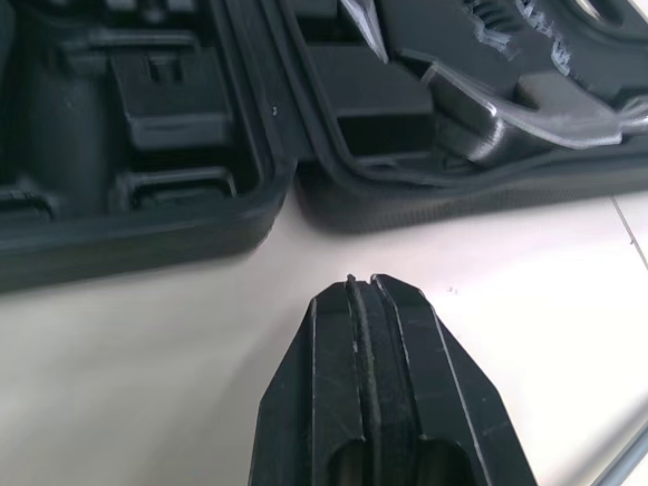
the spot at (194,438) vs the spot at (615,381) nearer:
The spot at (194,438).
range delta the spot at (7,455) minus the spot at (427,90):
-57 millimeters.
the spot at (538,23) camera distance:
181 millimeters.
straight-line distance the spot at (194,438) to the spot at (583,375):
114 millimeters.
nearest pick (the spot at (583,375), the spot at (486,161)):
The spot at (583,375).
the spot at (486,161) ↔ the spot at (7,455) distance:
158 millimeters.
